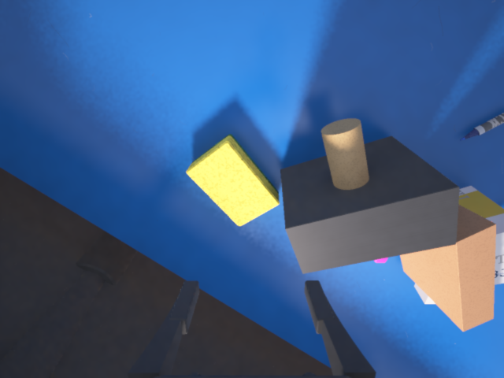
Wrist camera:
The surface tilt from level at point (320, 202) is 90 degrees.
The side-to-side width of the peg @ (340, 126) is 3 cm.
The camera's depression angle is 59 degrees.
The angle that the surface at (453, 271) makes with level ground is 76 degrees.
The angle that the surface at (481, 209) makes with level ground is 90 degrees.
